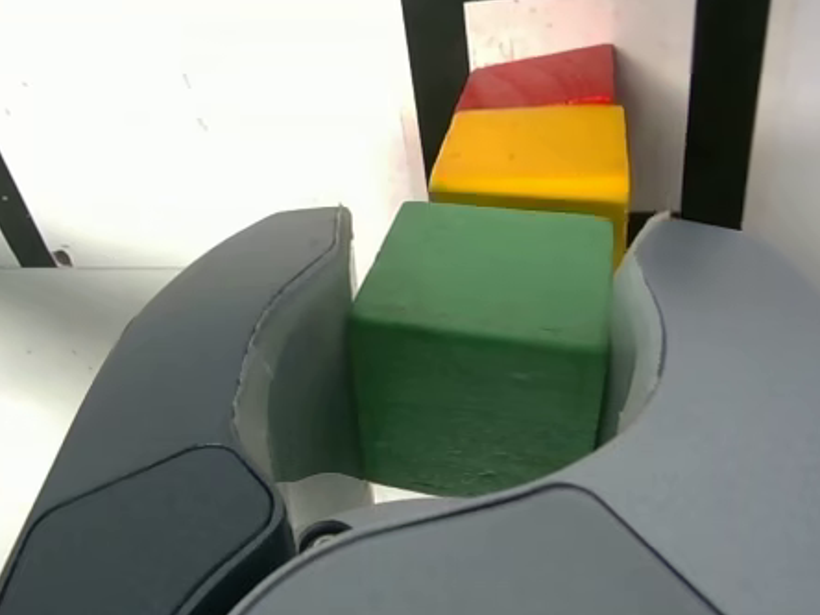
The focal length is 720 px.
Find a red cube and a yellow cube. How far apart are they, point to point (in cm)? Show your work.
Red cube: at (543, 78), depth ≈ 19.4 cm
Yellow cube: at (534, 156), depth ≈ 15.8 cm
Offset in the image plane ≈ 3.0 cm
Depth offset = 19.4 - 15.8 = 3.6 cm
Total distance = sqrt(offset in the image plane^2 + depth offset^2) = sqrt(3.0^2 + 3.6^2) = 4.7 cm
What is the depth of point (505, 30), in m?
0.207
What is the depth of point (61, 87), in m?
0.259
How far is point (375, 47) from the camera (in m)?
0.220
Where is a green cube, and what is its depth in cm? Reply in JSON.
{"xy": [484, 340], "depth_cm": 10.3}
